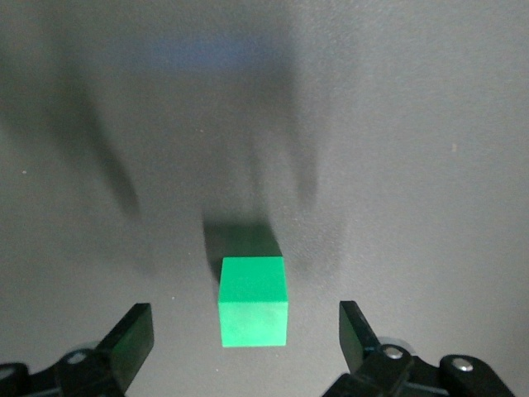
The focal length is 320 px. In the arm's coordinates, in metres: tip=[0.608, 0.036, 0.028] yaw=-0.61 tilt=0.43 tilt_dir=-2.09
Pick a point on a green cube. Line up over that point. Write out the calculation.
Green cube: at (254, 300)
Going straight down, the gripper lands at: (246, 322)
Error right in the image ≈ 0.005 m
Error up in the image ≈ 0.014 m
Image right, in the arm's axes = (cos(yaw), sin(yaw)) = (cos(-0.61), sin(-0.61)) = (0.820, -0.573)
Image up, in the arm's axes = (-sin(yaw), cos(yaw)) = (0.573, 0.820)
Move = error right · image right + error up · image up = 0.005 · (0.820, -0.573) + 0.014 · (0.573, 0.820) = (0.012, 0.009) m
New position = tip + move = (0.608, 0.036) + (0.012, 0.009) = (0.620, 0.045) m
Length of the move = √(0.012² + 0.009²) = 0.015 m
Lined up already (within 0.02 m)? 0.015 < 0.02, so yes
